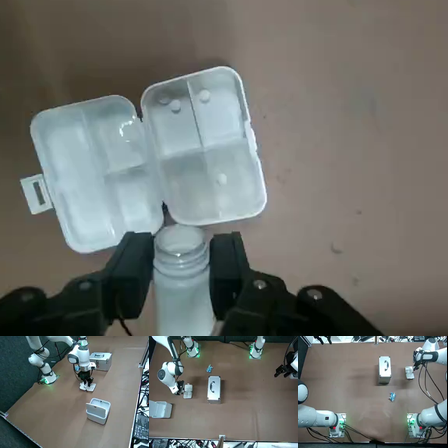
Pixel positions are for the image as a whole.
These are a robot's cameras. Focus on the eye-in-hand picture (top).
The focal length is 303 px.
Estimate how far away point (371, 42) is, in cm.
22.2
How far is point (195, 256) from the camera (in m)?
0.13
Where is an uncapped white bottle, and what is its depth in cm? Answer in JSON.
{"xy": [179, 294], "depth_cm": 13.3}
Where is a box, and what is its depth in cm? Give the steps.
Position in the image: (154, 156)
Endpoints: (22, 188), (254, 137)
Apparent size = sqrt((254 - 22)**2 + (188 - 137)**2) = 238 px
Real size ~ 16.3 cm
Distance = focal length * real size / apparent size = 303 * 16.3 / 238 = 20.8 cm
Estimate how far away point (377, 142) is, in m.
0.23
